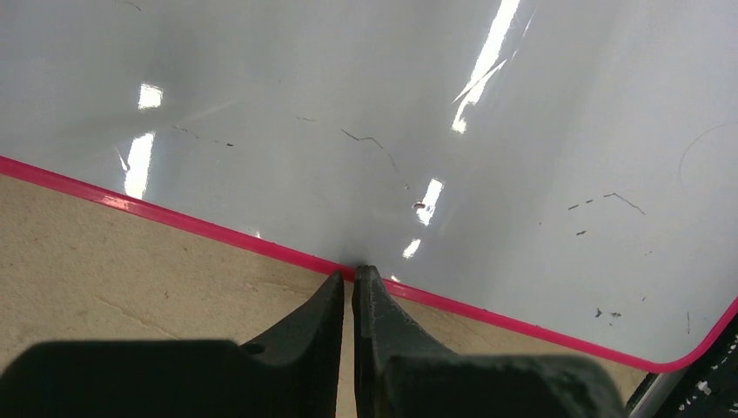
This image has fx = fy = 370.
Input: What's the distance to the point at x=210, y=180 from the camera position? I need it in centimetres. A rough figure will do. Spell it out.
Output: Thirteen centimetres
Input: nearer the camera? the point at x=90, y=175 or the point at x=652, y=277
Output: The point at x=90, y=175
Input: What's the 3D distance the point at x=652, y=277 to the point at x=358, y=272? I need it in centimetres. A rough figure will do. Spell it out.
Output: Fourteen centimetres
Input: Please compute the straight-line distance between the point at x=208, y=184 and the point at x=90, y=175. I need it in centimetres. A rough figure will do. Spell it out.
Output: Four centimetres
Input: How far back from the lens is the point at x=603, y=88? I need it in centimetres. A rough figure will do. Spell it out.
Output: Fourteen centimetres
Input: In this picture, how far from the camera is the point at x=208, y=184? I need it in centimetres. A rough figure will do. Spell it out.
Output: Thirteen centimetres
